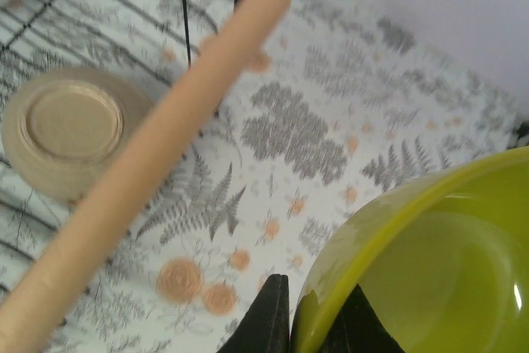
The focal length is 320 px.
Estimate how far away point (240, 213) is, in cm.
31.4
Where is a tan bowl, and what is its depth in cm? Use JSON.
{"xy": [78, 110], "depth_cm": 21.0}
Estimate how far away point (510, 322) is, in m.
0.133
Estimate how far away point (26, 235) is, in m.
0.267
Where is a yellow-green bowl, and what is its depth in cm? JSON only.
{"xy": [469, 251], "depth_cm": 12.9}
